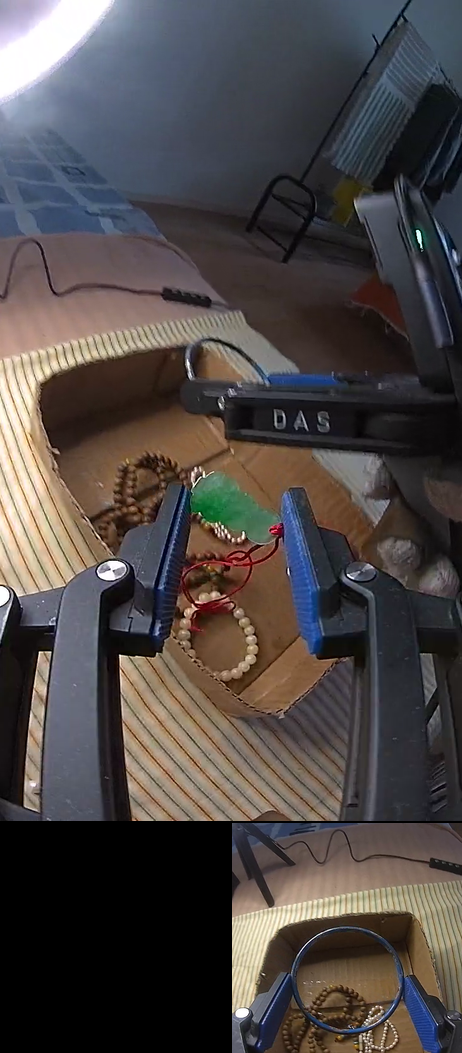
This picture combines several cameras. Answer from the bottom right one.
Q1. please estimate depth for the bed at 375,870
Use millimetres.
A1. 336

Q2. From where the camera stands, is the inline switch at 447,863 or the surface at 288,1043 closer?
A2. surface at 288,1043

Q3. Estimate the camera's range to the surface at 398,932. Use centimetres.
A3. 22.6

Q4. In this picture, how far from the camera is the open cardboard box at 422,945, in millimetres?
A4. 188

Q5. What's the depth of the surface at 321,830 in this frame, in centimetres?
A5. 46.0

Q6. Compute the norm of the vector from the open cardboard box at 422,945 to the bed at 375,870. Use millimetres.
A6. 199

